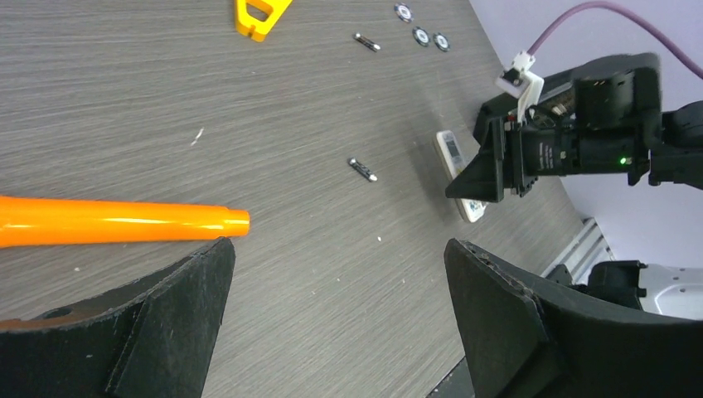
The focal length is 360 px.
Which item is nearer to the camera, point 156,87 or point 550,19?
point 156,87

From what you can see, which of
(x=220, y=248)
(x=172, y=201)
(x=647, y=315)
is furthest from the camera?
(x=172, y=201)

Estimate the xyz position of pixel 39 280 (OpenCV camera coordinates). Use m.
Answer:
(-0.237, 0.061, 0.269)

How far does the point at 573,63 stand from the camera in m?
0.703

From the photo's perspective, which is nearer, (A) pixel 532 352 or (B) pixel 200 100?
(A) pixel 532 352

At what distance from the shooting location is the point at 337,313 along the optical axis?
0.393 metres

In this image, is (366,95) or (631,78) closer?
(631,78)

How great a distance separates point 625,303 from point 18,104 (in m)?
0.692

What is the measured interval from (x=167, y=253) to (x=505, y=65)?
790 millimetres

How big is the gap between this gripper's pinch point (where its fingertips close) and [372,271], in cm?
29.4

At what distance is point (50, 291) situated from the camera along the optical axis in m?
0.270

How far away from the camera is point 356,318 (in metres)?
0.403

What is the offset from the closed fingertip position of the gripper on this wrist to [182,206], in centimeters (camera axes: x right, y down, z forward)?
(-14.6, -1.3, 16.6)

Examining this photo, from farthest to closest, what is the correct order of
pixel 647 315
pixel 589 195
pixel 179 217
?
1. pixel 589 195
2. pixel 179 217
3. pixel 647 315

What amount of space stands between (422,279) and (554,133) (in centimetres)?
23.6

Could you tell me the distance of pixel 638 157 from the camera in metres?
0.355

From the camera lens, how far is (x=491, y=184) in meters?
0.440

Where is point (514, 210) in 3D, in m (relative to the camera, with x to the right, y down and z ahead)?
(0.290, 0.019, 0.636)

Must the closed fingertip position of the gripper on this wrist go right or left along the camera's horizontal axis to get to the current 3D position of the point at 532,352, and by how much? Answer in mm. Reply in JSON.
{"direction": "right", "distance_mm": 45}

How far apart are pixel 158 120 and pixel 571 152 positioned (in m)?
0.433

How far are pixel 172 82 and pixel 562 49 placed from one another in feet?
2.357

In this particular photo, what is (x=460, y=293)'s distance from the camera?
129 millimetres

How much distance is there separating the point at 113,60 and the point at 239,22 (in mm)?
147

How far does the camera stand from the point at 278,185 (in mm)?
401

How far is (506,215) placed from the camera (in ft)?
2.023

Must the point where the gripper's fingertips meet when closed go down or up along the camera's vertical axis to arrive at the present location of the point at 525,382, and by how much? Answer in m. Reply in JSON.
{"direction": "down", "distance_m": 0.026}

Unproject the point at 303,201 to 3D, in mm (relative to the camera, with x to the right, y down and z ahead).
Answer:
(-55, 3, 412)
